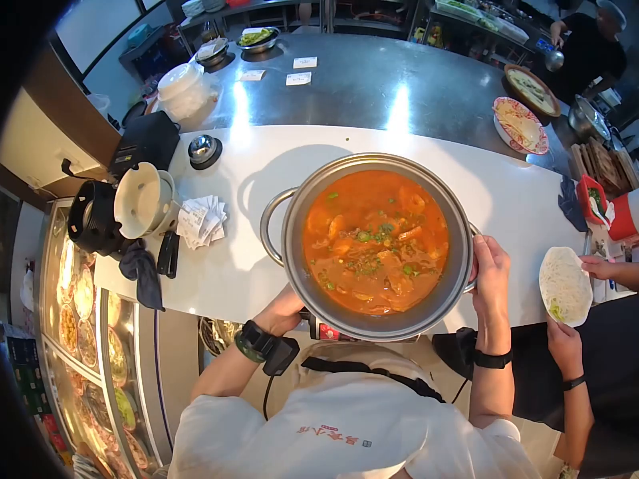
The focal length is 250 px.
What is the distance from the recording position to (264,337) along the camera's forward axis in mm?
347

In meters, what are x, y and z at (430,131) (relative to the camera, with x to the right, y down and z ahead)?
(0.293, -0.300, 0.573)

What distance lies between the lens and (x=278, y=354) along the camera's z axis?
330 millimetres

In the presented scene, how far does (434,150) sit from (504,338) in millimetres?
482

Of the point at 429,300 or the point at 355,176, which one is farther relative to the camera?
the point at 355,176

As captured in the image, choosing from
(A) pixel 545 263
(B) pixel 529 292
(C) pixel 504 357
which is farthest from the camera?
(B) pixel 529 292

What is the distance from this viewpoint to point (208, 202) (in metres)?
0.490

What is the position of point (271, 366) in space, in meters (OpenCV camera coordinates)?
(-0.080, 0.192, 0.334)

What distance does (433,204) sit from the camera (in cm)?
34.3

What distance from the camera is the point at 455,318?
422 millimetres

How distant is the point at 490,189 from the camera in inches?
27.59

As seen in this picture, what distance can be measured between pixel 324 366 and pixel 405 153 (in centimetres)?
52.5

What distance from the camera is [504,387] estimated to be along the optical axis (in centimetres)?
24.4

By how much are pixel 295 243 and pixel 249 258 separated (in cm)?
21.1

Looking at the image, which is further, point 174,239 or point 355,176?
point 174,239

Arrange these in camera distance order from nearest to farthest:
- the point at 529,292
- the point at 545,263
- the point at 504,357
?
1. the point at 504,357
2. the point at 545,263
3. the point at 529,292

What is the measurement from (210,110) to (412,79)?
65.3cm

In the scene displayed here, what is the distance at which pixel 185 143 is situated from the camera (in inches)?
22.84

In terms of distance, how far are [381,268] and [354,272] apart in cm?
3.8

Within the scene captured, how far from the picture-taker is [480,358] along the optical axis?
28.2 cm

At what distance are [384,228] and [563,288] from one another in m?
0.444

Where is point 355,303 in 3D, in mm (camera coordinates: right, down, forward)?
(47, 86, 319)

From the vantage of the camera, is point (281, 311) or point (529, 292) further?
point (529, 292)
